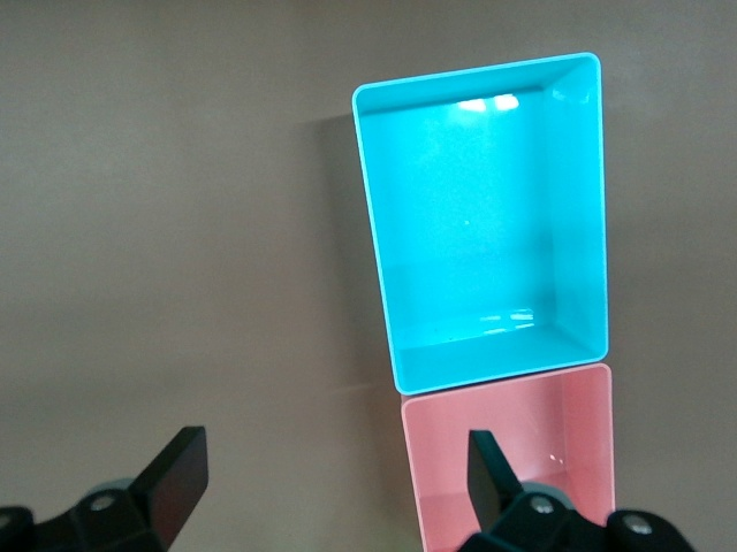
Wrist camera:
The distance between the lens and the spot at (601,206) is 45 cm.
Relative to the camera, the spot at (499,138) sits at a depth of 53 cm.
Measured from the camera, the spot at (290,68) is 49 cm away.
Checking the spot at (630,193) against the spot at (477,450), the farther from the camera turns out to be the spot at (630,193).
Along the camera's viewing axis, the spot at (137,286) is 53 cm out.
